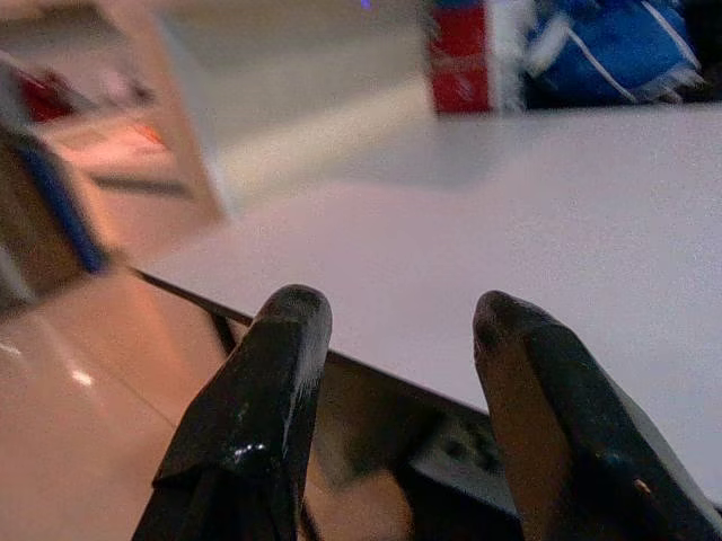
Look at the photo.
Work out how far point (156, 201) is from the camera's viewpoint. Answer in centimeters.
85.0 centimetres
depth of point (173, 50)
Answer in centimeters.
60.9 centimetres
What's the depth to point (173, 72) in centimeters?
61.3 centimetres
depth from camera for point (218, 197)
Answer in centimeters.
70.5 centimetres
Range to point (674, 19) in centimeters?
81.3 centimetres
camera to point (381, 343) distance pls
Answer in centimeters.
35.6 centimetres
